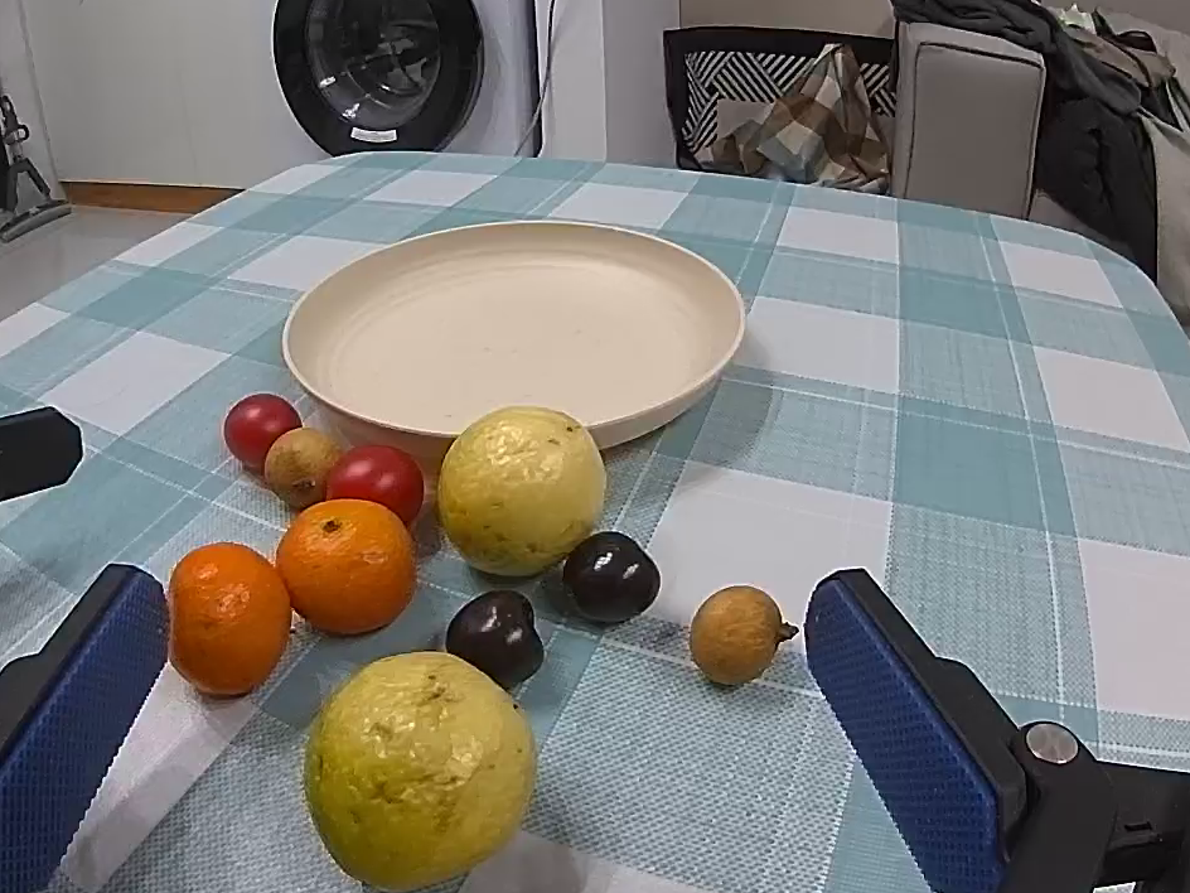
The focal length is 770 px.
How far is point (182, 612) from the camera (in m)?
0.185
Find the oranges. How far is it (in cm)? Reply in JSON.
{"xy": [346, 565], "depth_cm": 20.7}
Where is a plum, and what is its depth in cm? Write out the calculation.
Pixel: (610, 578)
Opposite edges: (572, 617), (642, 549)
Size in the image = sqrt((642 - 572)^2 + (617 - 549)^2) = 98 px
Physical size: about 2.9 cm
Depth = focal length * physical size / size in the image = 770 * 2.9 / 98 = 22.8 cm
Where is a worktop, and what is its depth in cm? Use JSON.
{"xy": [957, 502], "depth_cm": 24.7}
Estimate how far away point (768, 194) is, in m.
0.543
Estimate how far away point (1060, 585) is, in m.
0.202
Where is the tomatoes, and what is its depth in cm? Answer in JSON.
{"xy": [373, 483], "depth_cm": 24.5}
